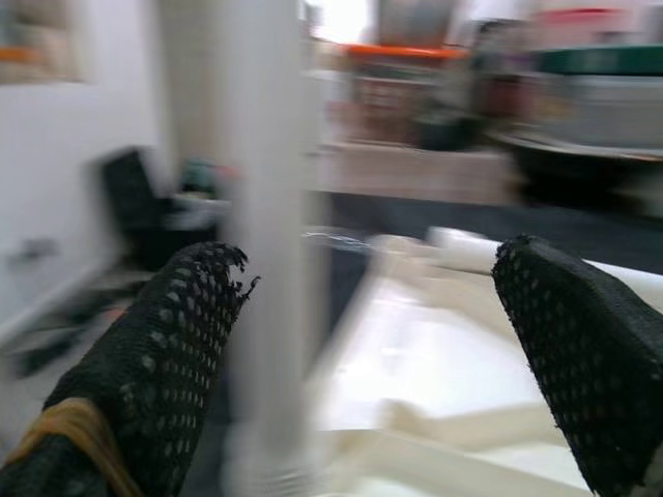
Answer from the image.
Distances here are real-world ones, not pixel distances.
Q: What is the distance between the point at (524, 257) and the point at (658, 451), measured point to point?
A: 39 mm.
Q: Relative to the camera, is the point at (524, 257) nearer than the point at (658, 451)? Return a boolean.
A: False
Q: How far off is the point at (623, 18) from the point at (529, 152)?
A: 549 mm.
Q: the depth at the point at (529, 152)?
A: 857 mm.
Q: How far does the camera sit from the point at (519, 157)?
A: 881 mm.
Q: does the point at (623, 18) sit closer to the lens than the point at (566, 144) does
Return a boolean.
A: False
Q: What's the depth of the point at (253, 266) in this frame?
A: 116 mm.
